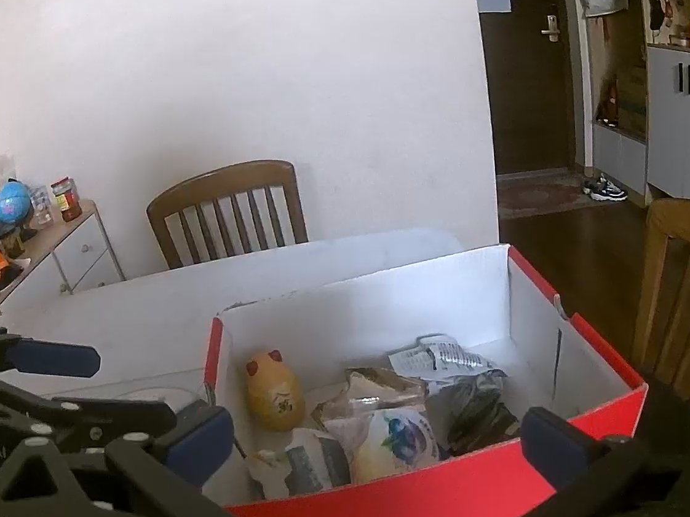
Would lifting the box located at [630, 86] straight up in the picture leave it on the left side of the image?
no

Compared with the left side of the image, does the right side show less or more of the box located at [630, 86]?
more

